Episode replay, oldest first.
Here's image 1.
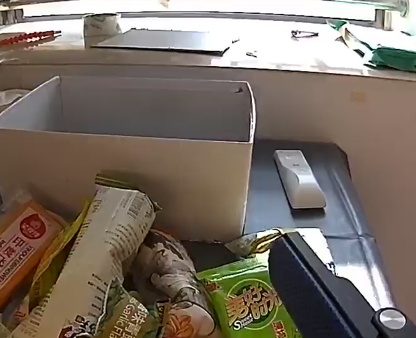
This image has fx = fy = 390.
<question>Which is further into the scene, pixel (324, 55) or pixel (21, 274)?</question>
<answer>pixel (324, 55)</answer>
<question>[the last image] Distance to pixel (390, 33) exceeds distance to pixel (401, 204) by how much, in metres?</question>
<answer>0.127</answer>
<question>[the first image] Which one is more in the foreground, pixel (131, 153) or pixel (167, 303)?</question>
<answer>pixel (167, 303)</answer>
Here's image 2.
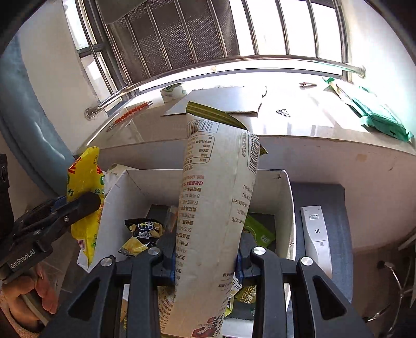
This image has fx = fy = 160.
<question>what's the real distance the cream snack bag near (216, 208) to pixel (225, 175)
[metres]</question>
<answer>0.019</answer>
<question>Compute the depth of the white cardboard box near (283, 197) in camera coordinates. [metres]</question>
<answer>0.202</answer>
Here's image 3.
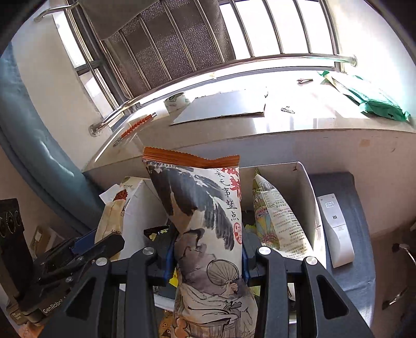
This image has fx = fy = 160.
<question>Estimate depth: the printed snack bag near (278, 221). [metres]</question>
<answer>0.179</answer>
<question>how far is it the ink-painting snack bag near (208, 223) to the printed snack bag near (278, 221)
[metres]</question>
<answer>0.139</answer>
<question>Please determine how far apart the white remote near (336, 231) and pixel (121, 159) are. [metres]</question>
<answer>0.544</answer>
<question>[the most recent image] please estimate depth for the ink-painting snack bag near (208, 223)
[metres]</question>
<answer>0.077</answer>
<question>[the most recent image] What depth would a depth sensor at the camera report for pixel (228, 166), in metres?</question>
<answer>0.105</answer>
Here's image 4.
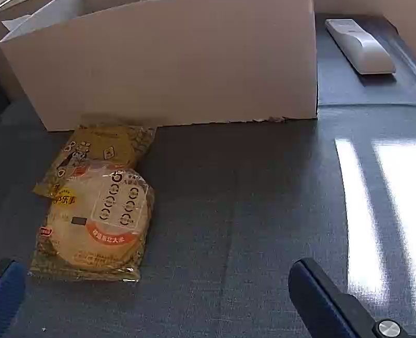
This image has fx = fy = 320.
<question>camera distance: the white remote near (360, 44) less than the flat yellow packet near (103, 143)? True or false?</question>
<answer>False</answer>
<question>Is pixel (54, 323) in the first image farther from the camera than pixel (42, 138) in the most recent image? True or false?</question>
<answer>False</answer>
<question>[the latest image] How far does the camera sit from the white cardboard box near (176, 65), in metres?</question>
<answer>0.247</answer>
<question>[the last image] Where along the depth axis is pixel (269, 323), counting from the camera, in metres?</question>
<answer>0.158</answer>
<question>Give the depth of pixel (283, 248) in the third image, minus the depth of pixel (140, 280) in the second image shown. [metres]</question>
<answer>0.104</answer>
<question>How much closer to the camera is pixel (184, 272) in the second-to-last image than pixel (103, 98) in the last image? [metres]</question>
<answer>0.208</answer>
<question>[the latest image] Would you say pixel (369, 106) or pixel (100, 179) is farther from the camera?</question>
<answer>pixel (369, 106)</answer>
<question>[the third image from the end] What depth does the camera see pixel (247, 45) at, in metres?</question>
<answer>0.445</answer>
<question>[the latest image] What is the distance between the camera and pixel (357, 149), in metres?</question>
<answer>0.236</answer>
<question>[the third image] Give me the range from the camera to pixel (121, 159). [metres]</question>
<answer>0.426</answer>
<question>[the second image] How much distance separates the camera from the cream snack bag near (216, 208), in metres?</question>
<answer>0.081</answer>
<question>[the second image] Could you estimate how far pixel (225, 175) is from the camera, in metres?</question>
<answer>0.087</answer>
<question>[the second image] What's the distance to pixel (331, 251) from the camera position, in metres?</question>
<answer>0.195</answer>
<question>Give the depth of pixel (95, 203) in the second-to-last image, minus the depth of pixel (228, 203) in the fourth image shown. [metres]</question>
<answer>0.302</answer>
